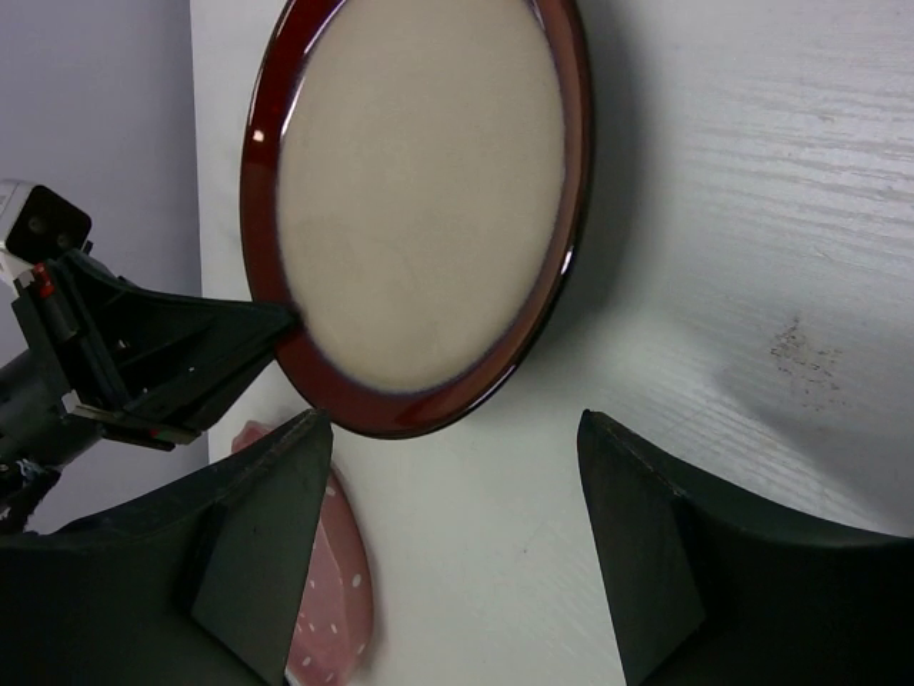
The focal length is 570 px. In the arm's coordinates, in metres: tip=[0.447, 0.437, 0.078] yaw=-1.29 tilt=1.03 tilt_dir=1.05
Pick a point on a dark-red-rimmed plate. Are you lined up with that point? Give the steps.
Dark-red-rimmed plate: at (366, 410)
Where the gripper would land, going straight down: (604, 377)
Offset right in the picture ≈ -0.087 m
Offset up in the picture ≈ -0.024 m
Picture right, in the arm's axes = (cos(yaw), sin(yaw)) = (cos(-1.29), sin(-1.29)) = (0.277, -0.961)
Picture up, in the arm's axes = (-sin(yaw), cos(yaw)) = (0.961, 0.277)
Move = offset right × picture right + offset up × picture up = -0.087 × (0.277, -0.961) + (-0.024) × (0.961, 0.277) = (-0.047, 0.077) m
Target = tip + move = (0.447, 0.437) + (-0.047, 0.077) = (0.400, 0.514) m
Distance to move = √((-0.047)² + 0.077²) = 0.090 m
Lined up (within 0.02 m)? 0.090 ≥ 0.02, so no
